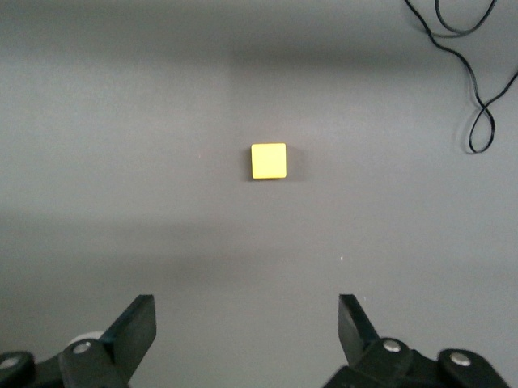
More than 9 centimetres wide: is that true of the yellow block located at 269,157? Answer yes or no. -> no
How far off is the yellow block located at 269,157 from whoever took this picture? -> approx. 46.3 centimetres
